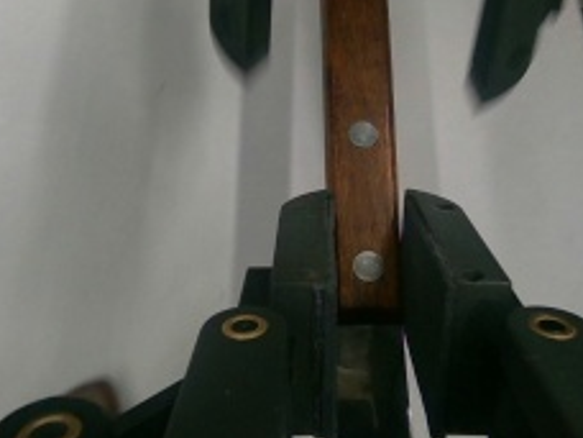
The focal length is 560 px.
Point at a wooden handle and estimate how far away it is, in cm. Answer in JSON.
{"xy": [359, 139], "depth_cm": 9.7}
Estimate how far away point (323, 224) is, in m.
0.089
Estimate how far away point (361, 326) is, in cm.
9.3
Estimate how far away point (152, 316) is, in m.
0.157
